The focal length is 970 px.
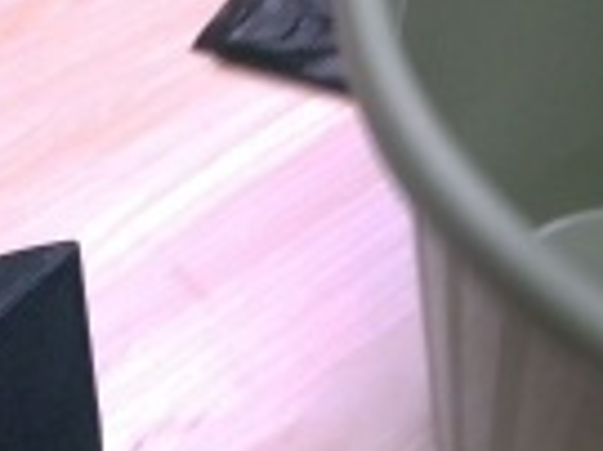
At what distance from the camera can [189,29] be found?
1.480 ft

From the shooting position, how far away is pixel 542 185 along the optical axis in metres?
0.310

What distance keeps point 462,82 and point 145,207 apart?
0.567 feet

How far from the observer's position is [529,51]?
10.86 inches

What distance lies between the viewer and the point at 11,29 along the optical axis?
0.459 meters

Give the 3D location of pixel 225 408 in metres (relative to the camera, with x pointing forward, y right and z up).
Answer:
(0.342, -0.024, -0.063)

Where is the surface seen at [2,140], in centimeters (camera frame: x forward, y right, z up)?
(42.0, -11.9, 3.5)

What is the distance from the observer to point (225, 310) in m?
0.365

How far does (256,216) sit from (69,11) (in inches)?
5.87

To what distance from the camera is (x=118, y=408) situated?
34.6 centimetres

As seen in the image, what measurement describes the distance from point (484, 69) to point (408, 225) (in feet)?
0.398

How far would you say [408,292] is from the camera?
1.186 feet

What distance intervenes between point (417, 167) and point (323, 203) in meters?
0.235

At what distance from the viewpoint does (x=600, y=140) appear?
12.05 inches

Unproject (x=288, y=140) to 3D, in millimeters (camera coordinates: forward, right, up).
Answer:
(409, -4, 35)

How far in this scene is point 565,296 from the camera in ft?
0.447

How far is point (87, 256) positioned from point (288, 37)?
0.442 ft
